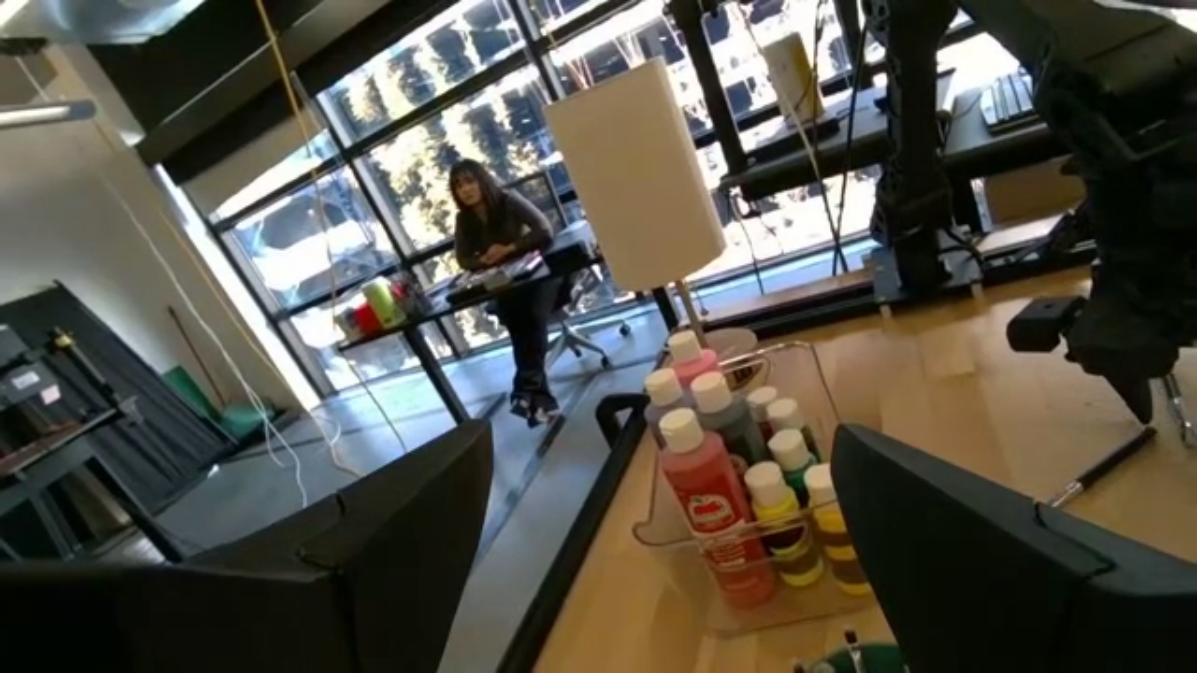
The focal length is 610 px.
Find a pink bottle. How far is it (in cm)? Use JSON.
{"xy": [696, 464], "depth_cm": 43.4}
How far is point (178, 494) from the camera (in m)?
4.14
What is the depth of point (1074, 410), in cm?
51.5
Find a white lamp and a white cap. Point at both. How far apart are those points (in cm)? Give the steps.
White lamp: pixel (618, 124), depth ~ 68.3 cm
White cap: pixel (788, 445), depth ~ 46.8 cm
Gap across the image ~ 35.0 cm
Depth gap = 68.3 - 46.8 = 21.5 cm
Total distance = sqrt(gap across the image**2 + depth gap**2) = sqrt(35.0**2 + 21.5**2) = 41.1 cm
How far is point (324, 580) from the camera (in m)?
0.06
